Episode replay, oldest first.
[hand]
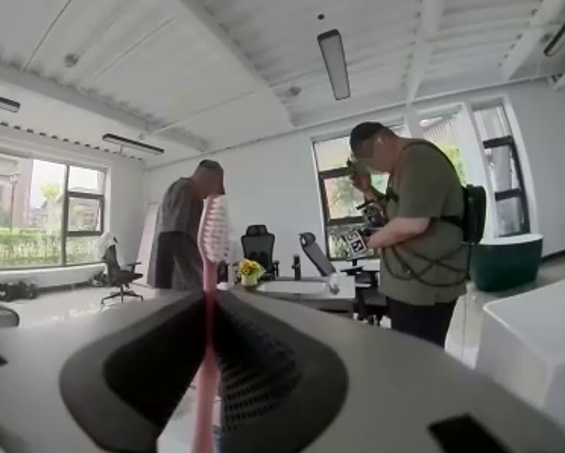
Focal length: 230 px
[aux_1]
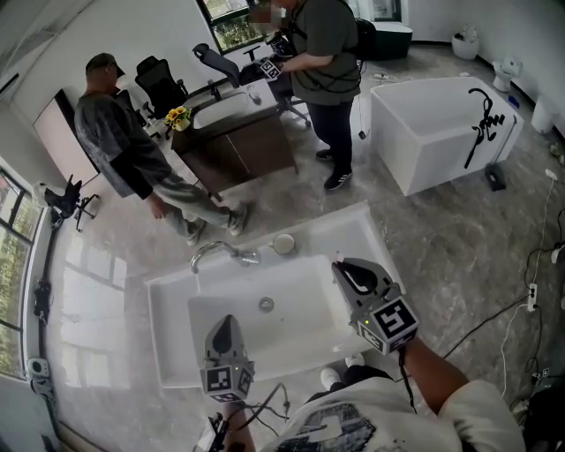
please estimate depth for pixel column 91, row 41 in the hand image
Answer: About 1.02m.
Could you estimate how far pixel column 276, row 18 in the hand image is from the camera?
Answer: About 1.41m.
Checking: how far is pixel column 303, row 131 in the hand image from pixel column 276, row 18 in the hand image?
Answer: About 2.27m.
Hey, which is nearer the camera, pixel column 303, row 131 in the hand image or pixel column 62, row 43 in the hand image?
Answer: Pixel column 62, row 43 in the hand image.
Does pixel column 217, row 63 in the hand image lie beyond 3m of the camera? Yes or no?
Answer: No.
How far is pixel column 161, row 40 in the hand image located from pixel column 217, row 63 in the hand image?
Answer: About 0.62m.
